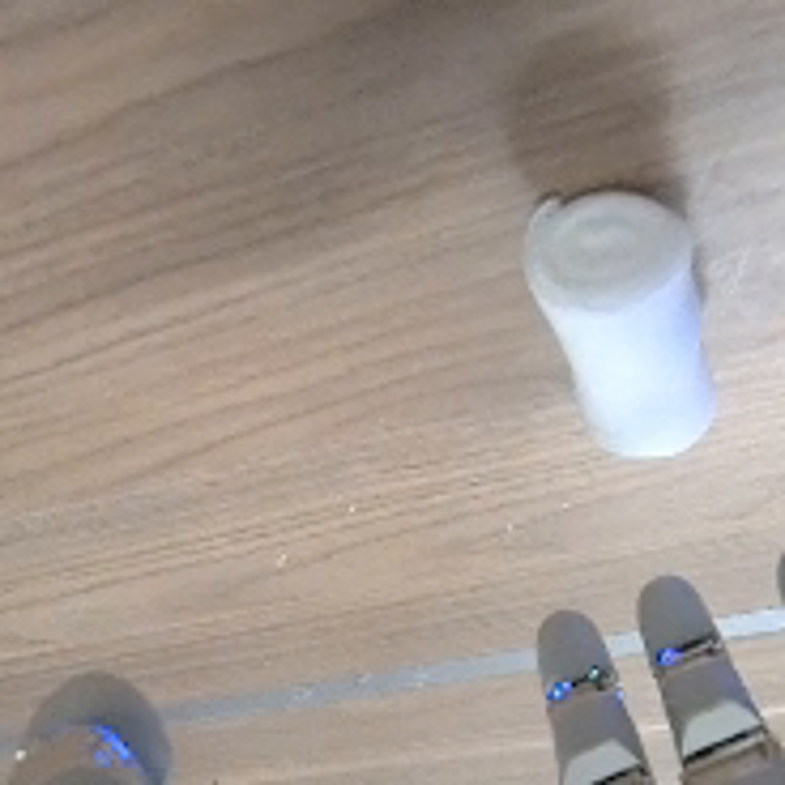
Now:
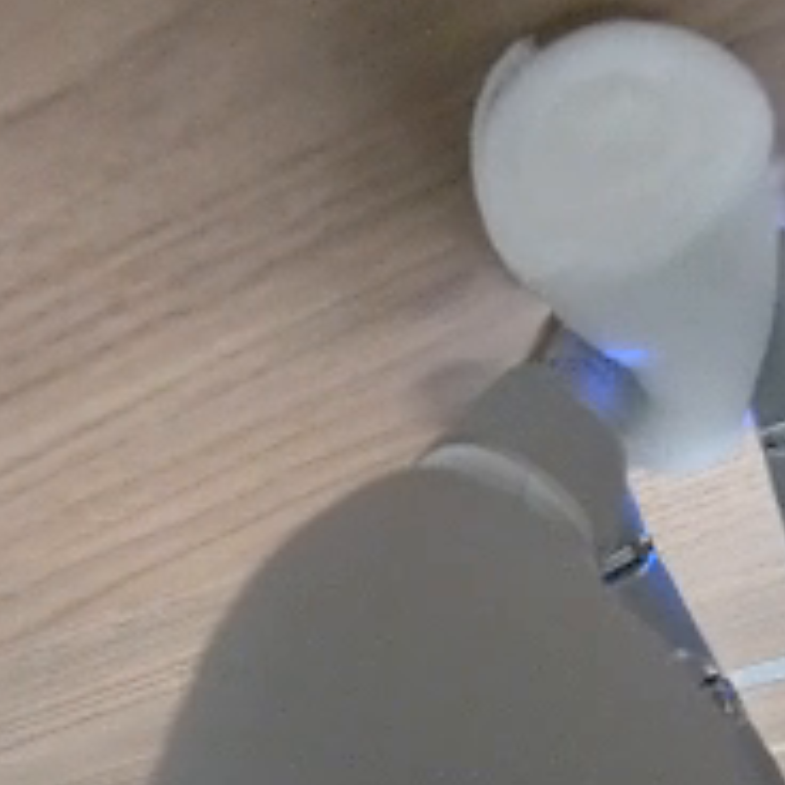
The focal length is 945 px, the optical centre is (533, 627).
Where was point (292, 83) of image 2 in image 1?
[434, 70]
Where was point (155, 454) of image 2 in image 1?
[274, 332]
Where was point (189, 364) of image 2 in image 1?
[318, 262]
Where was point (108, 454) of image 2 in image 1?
[240, 326]
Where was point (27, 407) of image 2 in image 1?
[193, 277]
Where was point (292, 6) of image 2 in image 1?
[445, 21]
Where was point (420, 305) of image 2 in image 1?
[490, 243]
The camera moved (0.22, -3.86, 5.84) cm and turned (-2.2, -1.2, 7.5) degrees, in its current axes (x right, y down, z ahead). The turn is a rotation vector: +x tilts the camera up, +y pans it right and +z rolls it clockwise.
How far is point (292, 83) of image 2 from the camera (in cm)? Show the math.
Match in image 1: (434, 70)
Lens distortion: small, but non-square pixels can throw off triangulation
Estimated depth ~ 11.9 cm
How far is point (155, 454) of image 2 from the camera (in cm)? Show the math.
Match in image 1: (274, 332)
Lens distortion: small, but non-square pixels can throw off triangulation
Estimated depth ~ 17.9 cm
